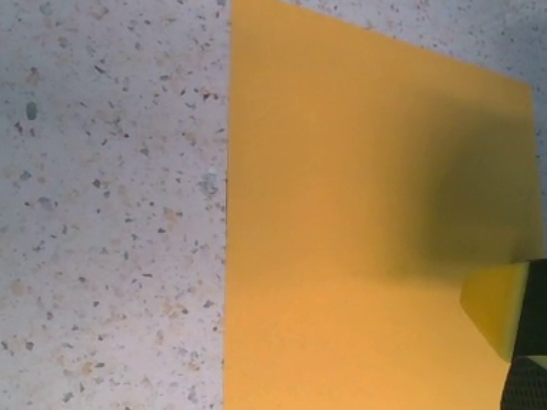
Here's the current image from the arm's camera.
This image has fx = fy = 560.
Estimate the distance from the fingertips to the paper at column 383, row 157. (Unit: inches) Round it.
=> 7 inches
